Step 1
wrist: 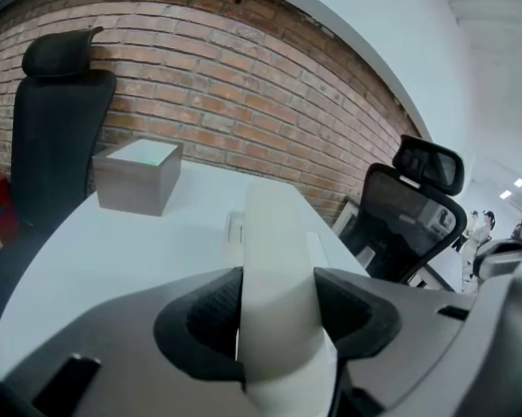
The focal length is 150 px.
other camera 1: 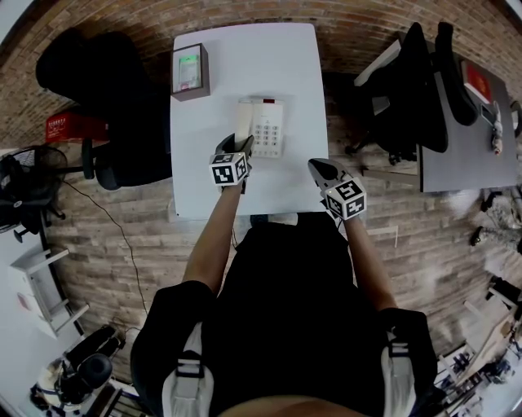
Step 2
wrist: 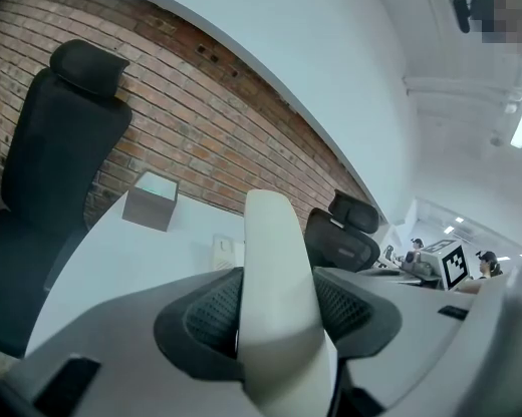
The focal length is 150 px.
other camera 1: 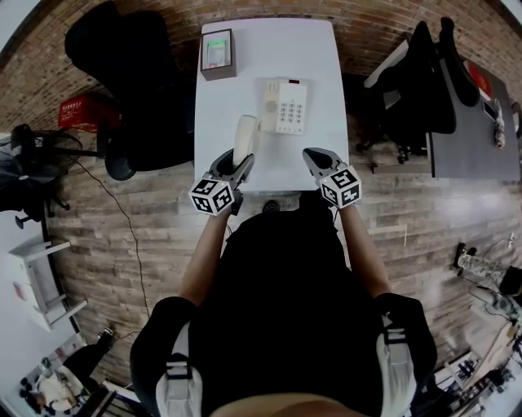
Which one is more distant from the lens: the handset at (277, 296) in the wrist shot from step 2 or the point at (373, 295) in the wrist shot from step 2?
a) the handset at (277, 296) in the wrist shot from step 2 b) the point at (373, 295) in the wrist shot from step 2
a) the handset at (277, 296) in the wrist shot from step 2
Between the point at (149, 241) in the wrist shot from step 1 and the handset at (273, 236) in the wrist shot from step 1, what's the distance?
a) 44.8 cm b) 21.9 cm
b) 21.9 cm
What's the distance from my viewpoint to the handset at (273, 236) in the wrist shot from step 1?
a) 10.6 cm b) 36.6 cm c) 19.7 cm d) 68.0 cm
a) 10.6 cm
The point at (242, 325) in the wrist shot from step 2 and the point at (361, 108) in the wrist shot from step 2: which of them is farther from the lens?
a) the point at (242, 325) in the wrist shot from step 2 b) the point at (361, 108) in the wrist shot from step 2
b) the point at (361, 108) in the wrist shot from step 2
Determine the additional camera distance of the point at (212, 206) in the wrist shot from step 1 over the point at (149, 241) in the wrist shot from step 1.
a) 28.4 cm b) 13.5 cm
b) 13.5 cm
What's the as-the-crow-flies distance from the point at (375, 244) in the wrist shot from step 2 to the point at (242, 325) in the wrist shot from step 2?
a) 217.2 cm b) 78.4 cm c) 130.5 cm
b) 78.4 cm
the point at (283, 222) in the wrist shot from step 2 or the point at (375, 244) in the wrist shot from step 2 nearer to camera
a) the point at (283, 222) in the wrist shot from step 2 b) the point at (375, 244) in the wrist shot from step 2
a) the point at (283, 222) in the wrist shot from step 2
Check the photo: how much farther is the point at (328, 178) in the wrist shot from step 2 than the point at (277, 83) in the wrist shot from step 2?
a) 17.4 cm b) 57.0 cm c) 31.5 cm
b) 57.0 cm
